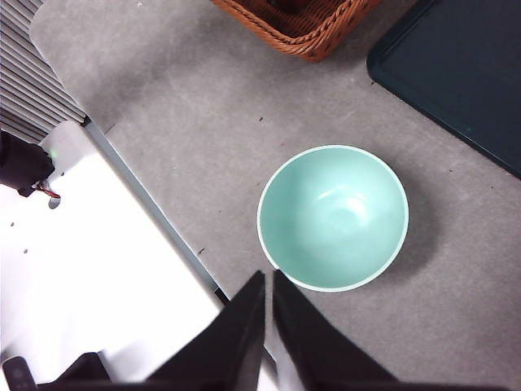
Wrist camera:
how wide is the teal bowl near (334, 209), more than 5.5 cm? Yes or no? Yes
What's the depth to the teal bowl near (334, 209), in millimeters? 345 mm
